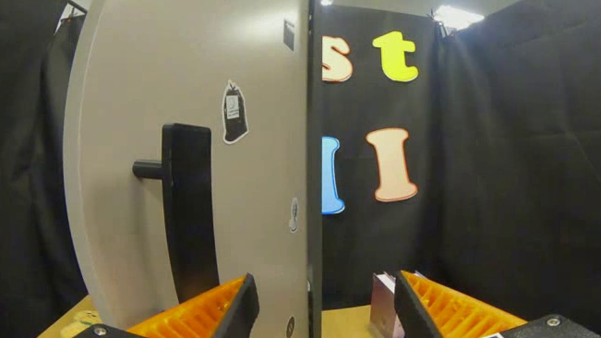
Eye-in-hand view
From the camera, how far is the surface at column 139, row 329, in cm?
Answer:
8.4 centimeters from the camera.
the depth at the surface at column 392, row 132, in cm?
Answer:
I'd estimate 103.4 centimeters.
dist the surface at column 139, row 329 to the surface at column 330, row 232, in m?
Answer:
0.925 meters or so.
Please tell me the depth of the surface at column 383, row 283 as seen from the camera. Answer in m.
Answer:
The depth is 0.603 meters.
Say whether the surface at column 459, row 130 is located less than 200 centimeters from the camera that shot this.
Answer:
yes
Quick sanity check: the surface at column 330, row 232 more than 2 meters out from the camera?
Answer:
no
